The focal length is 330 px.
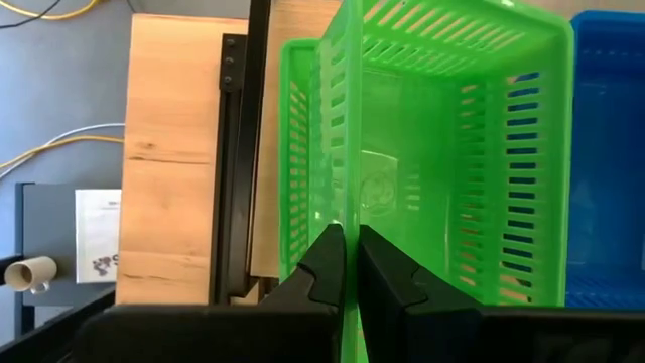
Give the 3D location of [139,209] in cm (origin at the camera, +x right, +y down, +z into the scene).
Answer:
(-21.9, 2.9, 38.4)

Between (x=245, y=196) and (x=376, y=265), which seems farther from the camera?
(x=245, y=196)

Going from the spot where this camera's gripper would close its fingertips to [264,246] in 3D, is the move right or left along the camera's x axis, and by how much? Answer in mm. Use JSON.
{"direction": "left", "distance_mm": 51}

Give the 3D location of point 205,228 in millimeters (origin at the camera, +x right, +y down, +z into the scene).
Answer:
(-140, 52, 382)

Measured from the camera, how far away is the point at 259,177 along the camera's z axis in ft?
0.696

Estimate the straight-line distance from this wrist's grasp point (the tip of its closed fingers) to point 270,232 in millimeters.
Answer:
118

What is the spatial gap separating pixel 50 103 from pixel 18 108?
119mm

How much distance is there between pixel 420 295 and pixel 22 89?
162.7 cm

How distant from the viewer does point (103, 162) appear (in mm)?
1172

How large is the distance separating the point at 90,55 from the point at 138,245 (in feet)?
3.778

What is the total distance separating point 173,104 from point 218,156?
3.20 inches

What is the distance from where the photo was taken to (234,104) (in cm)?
36.5

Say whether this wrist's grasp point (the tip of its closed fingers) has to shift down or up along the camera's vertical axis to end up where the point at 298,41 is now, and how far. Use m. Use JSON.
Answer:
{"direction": "up", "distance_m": 0.105}

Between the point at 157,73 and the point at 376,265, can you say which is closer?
the point at 376,265

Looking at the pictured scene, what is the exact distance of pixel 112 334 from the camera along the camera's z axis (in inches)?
1.33

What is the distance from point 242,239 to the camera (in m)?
0.202

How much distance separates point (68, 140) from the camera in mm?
1176

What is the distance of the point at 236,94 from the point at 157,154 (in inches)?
4.70

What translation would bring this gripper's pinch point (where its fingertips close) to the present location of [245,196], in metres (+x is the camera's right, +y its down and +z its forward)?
(-0.059, -0.012, 0.092)

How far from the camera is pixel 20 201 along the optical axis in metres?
1.090

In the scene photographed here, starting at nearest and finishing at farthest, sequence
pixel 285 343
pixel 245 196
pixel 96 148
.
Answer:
pixel 285 343 → pixel 245 196 → pixel 96 148

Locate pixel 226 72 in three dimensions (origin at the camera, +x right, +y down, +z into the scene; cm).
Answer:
(-10.9, -12.4, 35.8)

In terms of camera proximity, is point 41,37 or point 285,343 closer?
point 285,343

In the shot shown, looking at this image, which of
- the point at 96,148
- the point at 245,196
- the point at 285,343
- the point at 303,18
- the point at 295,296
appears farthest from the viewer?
the point at 96,148

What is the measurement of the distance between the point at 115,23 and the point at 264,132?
1.327 m

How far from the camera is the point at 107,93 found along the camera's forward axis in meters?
1.176

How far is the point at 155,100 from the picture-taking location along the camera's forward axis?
0.379 metres
